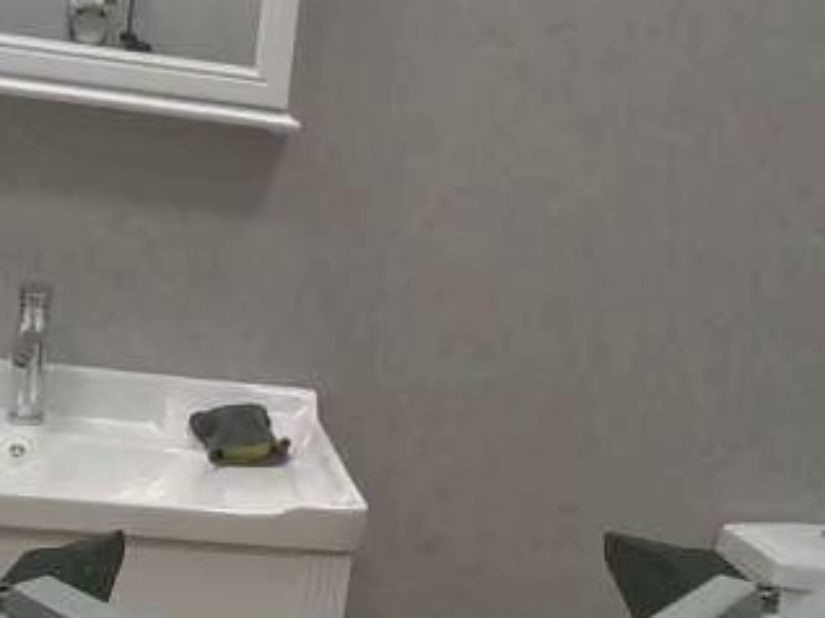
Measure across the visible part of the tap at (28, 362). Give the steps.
True size ≈ 18.0 cm
Edges: (26, 422), (32, 285)
Apparent size = √((32 − 26)² + (422 − 285)²) = 137 px
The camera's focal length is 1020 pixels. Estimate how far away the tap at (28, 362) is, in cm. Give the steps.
Distance = focal length × true size / apparent size = 1020 × 18.0 / 137 = 134.0 cm
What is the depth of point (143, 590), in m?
0.965
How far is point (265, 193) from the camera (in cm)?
137.1
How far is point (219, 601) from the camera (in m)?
0.983
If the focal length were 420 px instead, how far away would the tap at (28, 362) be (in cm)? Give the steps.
Distance = focal length × true size / apparent size = 420 × 18.0 / 137 = 55.2 cm
